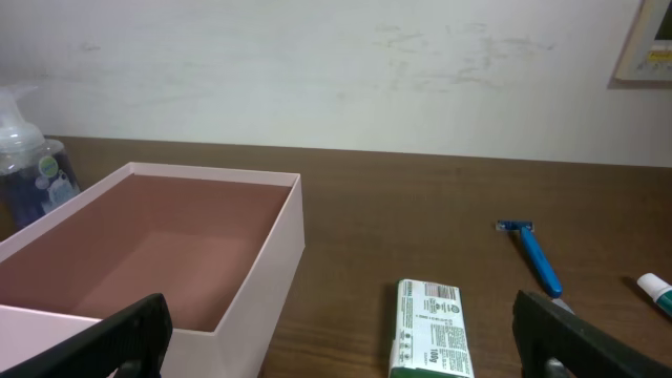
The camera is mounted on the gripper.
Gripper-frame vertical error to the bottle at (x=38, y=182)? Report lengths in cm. down 7.8 cm
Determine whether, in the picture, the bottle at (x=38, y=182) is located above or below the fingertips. above
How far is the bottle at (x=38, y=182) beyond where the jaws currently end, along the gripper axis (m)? 0.268 m
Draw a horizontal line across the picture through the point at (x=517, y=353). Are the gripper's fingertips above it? yes
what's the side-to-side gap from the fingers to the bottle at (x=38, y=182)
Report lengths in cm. left 32.8 cm
